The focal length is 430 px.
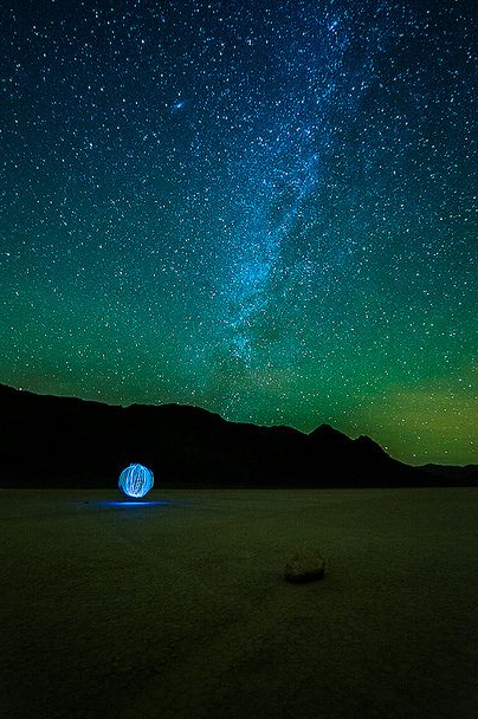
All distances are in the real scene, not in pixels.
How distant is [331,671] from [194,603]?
123cm

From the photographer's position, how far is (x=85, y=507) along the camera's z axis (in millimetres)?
10578

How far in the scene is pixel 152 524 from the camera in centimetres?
728

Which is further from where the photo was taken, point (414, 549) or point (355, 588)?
point (414, 549)

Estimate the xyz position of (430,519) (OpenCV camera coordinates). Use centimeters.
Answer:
(380, 323, 855)

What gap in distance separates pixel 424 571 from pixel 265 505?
824cm

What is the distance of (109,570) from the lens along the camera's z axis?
3998 millimetres

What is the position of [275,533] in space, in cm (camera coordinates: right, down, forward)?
(52, 256, 620)

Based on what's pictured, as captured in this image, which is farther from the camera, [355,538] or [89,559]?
[355,538]

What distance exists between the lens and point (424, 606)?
3000mm

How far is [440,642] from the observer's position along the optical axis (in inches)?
95.1

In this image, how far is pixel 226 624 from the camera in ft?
8.73

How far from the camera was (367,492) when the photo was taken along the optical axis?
2278 centimetres

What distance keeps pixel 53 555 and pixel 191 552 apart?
1502mm

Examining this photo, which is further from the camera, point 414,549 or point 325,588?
point 414,549

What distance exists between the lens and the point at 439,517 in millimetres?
9069

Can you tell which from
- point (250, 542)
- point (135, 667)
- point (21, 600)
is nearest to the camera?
point (135, 667)

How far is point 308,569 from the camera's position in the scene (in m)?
3.59

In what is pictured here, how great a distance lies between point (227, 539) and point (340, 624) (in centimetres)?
320

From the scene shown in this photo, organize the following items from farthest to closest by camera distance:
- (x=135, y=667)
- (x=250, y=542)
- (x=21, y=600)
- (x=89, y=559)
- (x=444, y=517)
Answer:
(x=444, y=517), (x=250, y=542), (x=89, y=559), (x=21, y=600), (x=135, y=667)

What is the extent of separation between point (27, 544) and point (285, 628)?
4074mm

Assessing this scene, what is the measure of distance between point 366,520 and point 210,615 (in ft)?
20.3

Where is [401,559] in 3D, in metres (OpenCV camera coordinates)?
(1.70, 2.12, 4.50)
